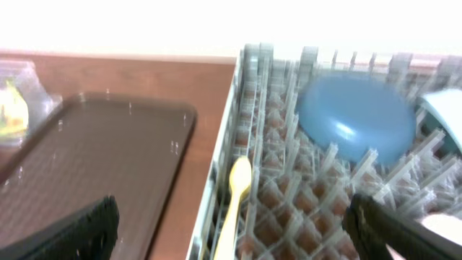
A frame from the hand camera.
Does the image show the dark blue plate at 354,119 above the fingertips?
Yes.
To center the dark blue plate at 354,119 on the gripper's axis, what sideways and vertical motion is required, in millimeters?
The in-plane displacement from the gripper axis to the dark blue plate at 354,119 amounts to 186 mm right and 61 mm down.
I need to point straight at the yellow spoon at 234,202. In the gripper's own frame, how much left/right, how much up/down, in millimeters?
Aligning the claw with the yellow spoon at 234,202 in the gripper's frame takes 8 mm right and 166 mm down.
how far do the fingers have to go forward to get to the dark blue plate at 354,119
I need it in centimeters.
Around 25.4 cm to go.
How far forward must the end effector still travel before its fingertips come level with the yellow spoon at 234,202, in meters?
Estimated 0.192 m.
